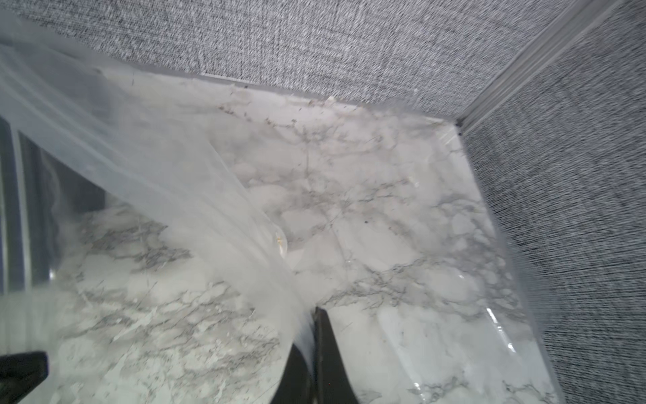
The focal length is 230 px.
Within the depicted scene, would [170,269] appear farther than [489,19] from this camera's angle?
No

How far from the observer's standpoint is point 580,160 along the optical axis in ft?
1.34

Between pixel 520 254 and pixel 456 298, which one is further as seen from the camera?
pixel 520 254

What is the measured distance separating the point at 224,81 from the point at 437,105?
504 millimetres

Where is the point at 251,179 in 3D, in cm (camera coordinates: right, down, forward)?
(-10.9, -2.7, 38.9)

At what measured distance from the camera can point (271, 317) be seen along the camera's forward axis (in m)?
0.31

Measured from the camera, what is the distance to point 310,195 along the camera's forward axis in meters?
0.40

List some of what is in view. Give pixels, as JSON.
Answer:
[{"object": "valve", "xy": [281, 241]}]

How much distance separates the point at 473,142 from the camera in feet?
1.87

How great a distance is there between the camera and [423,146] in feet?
1.70

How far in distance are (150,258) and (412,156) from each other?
502mm

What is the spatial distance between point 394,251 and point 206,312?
299 millimetres

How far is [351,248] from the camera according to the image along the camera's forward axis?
375mm

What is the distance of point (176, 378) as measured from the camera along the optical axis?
0.26 m

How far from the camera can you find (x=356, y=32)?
42.4 centimetres

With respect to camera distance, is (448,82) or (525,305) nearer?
(525,305)

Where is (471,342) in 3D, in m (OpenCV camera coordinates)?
(0.248, 0.215, 0.355)

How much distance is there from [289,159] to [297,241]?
0.15m
